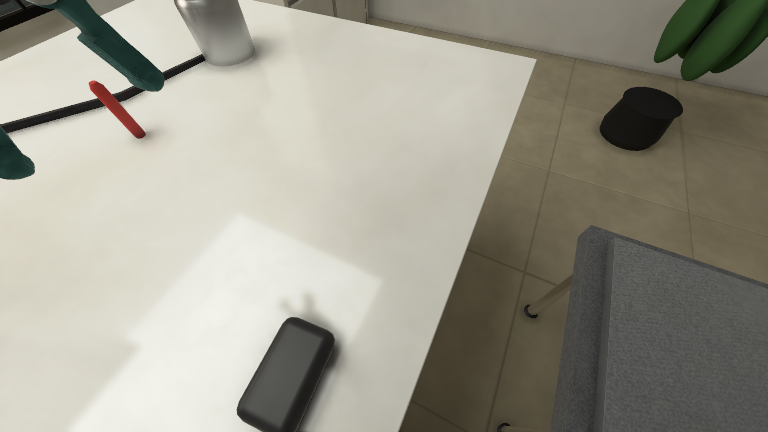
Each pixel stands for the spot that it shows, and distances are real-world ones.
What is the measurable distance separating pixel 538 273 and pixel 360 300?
1.05 m

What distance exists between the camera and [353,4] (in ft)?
7.06

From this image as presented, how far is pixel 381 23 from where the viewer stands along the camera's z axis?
93.70 inches

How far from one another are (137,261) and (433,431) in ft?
3.01

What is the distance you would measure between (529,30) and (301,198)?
2.32m

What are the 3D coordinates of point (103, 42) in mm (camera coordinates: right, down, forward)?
(-161, -100, 167)

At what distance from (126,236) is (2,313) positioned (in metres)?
0.14

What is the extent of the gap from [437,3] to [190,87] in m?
2.17

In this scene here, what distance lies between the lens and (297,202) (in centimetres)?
42.2

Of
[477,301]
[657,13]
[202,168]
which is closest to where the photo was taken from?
[202,168]

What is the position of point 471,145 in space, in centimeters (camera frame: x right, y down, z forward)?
(14.4, -11.6, 47.9)

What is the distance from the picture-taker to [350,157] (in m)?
0.47

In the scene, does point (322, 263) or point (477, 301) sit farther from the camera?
point (477, 301)

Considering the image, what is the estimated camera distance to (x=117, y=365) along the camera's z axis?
12.12 inches

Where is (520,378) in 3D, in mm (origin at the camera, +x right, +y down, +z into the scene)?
(451, 537, 961)

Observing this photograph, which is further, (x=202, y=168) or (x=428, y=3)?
(x=428, y=3)

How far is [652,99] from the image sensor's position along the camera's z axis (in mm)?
1438

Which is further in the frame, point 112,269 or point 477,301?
point 477,301

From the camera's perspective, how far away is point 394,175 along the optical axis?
44.6 cm

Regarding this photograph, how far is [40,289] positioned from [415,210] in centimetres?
47.9

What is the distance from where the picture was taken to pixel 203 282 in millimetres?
357

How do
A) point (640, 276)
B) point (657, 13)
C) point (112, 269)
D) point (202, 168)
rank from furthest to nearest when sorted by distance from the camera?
point (657, 13), point (640, 276), point (202, 168), point (112, 269)

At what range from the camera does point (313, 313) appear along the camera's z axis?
1.093ft
